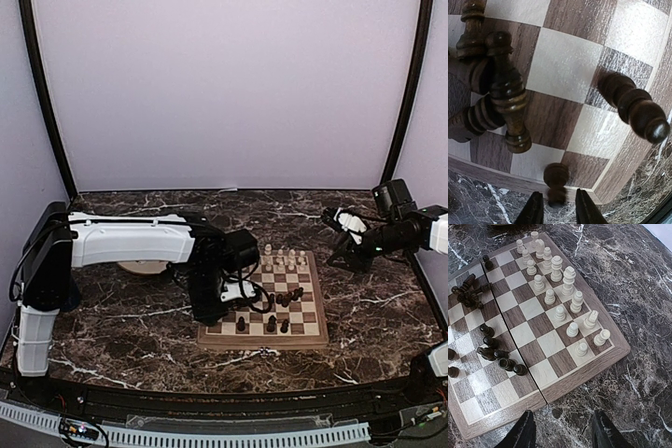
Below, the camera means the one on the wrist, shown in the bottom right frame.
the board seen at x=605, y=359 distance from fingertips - 13.8 centimeters.
